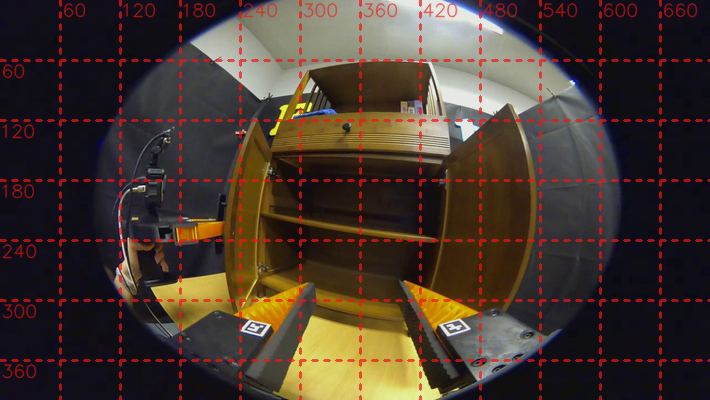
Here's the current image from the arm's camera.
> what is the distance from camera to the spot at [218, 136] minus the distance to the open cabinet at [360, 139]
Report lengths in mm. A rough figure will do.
346 mm
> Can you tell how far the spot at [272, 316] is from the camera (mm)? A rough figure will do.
81 mm
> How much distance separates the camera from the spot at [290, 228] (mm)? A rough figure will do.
737 mm
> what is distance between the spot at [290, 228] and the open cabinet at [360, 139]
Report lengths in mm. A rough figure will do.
515 mm
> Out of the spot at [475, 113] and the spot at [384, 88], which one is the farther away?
The spot at [475, 113]
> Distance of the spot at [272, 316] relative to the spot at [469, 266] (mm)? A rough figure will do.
277 mm
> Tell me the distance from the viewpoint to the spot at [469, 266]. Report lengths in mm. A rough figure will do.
226 mm
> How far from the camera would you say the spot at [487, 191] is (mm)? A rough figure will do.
207 mm
